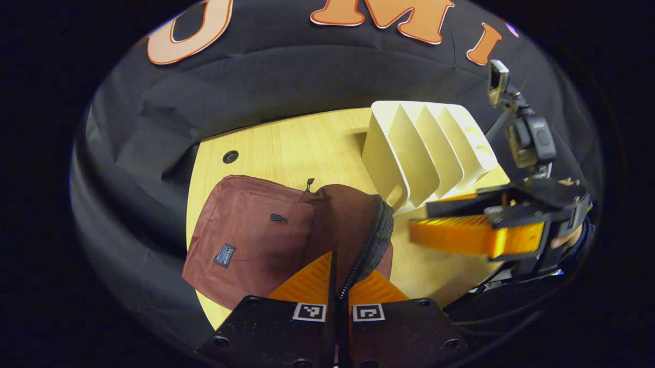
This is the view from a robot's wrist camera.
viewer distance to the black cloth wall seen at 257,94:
42cm.
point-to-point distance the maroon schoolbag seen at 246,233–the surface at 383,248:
29cm.
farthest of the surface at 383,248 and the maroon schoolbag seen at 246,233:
The maroon schoolbag seen at 246,233.
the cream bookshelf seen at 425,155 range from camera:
33cm.
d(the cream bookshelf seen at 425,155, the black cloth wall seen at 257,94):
47cm.
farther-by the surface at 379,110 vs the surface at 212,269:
11cm.
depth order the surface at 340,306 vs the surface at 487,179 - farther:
The surface at 487,179.
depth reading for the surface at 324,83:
43cm.
